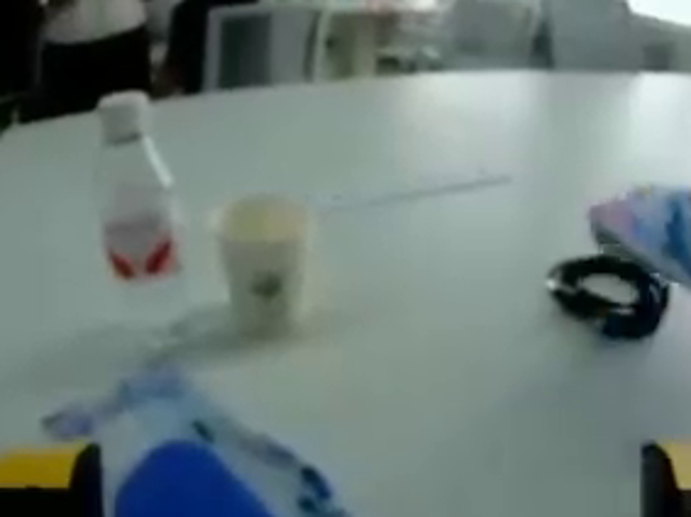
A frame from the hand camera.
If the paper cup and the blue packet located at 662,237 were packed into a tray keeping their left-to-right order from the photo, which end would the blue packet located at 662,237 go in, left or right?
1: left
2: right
2
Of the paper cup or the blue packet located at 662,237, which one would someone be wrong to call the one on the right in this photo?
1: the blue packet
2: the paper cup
2
